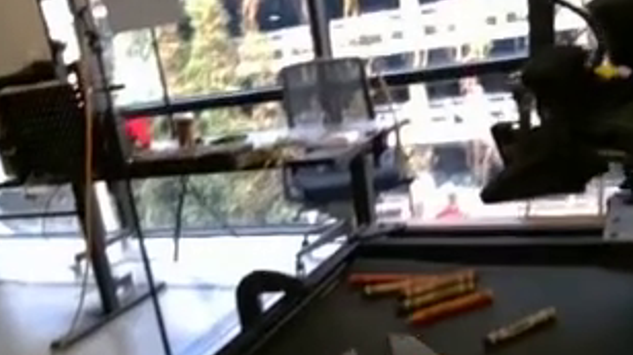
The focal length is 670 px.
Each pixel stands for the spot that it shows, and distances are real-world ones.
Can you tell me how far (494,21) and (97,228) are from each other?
2.088m

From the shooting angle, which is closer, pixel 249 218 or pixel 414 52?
pixel 414 52

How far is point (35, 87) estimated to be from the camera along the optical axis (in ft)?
7.778

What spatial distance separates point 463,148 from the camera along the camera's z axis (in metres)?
3.477

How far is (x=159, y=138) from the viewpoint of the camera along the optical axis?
2791 mm

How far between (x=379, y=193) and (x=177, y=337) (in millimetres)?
1025

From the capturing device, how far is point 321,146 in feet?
7.399

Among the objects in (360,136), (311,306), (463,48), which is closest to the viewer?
(311,306)

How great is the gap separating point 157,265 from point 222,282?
0.600m

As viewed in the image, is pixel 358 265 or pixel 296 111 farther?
pixel 296 111

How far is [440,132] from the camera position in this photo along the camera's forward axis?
11.463ft

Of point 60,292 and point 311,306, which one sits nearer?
point 311,306

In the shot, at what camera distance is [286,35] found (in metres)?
3.652

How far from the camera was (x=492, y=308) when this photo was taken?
2.036 feet

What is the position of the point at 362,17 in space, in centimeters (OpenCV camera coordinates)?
(22.9, -80.5, 350.6)

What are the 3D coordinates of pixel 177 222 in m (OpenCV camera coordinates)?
(-0.849, 0.279, 4.026)

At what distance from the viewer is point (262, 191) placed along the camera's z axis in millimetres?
3821

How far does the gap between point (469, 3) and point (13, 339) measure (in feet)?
8.727

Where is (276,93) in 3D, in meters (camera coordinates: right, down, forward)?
(-0.224, -0.451, 3.699)

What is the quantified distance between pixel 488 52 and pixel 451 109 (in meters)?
0.324

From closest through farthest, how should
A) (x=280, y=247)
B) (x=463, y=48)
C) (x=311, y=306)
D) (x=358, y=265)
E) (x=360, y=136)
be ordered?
(x=311, y=306), (x=358, y=265), (x=360, y=136), (x=463, y=48), (x=280, y=247)

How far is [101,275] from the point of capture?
2.994 metres

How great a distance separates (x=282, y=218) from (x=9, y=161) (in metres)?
1.636
